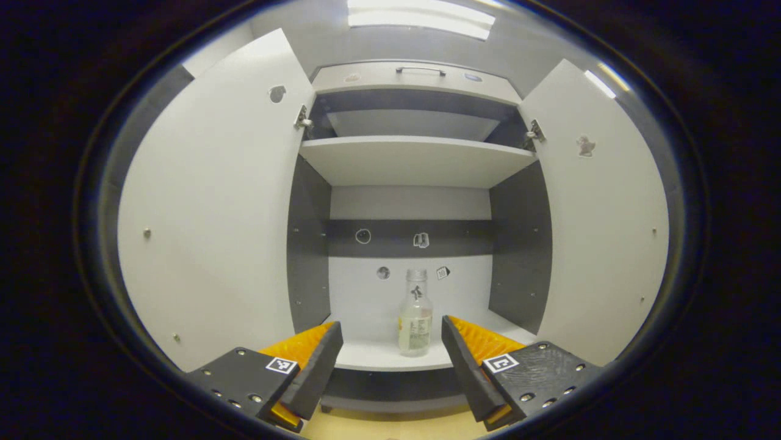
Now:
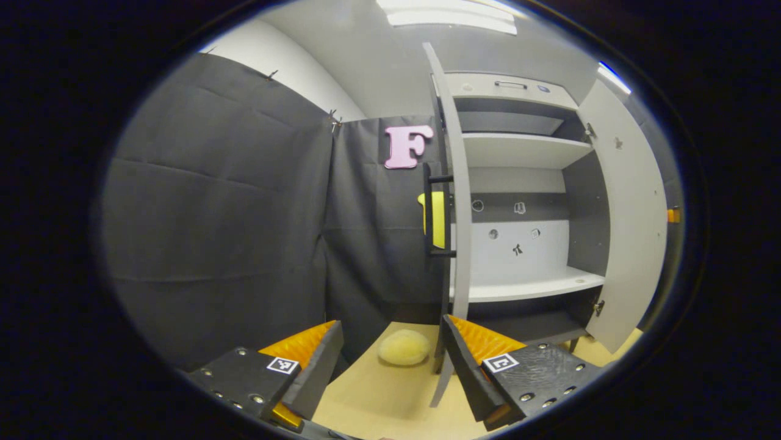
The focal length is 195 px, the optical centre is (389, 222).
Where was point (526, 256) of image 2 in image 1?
[429, 301]
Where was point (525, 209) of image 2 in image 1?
[428, 242]
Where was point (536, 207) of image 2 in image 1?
[446, 239]
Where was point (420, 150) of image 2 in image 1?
hidden
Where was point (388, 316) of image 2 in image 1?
hidden
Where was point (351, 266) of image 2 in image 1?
hidden
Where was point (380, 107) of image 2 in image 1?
hidden
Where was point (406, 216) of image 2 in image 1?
hidden
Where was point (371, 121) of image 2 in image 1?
hidden
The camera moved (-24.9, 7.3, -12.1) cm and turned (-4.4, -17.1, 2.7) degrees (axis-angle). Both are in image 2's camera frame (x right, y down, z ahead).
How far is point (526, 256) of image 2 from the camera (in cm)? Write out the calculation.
Same point in image 1: (429, 301)
Lens distortion: too large to triangulate
Depth by eye ≈ 62.3 cm
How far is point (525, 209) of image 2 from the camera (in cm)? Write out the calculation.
Same point in image 1: (428, 242)
Lens distortion: too large to triangulate
Depth by eye ≈ 63.3 cm
